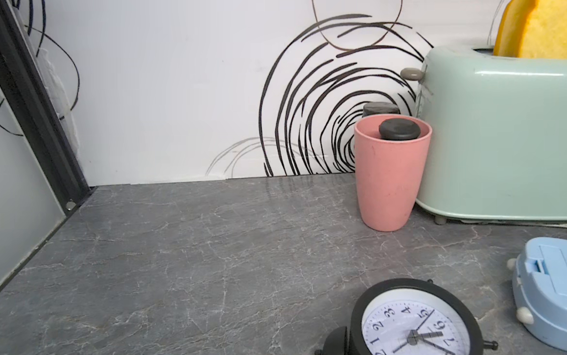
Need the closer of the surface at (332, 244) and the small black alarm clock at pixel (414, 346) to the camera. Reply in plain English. Pretty sure it's the small black alarm clock at pixel (414, 346).
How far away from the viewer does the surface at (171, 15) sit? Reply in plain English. That's 468 mm.
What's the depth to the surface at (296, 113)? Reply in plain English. 503 mm, roughly.
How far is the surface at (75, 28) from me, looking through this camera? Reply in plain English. Roughly 481 mm from the viewpoint.
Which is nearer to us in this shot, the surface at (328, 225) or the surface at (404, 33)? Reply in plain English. The closer one is the surface at (328, 225).
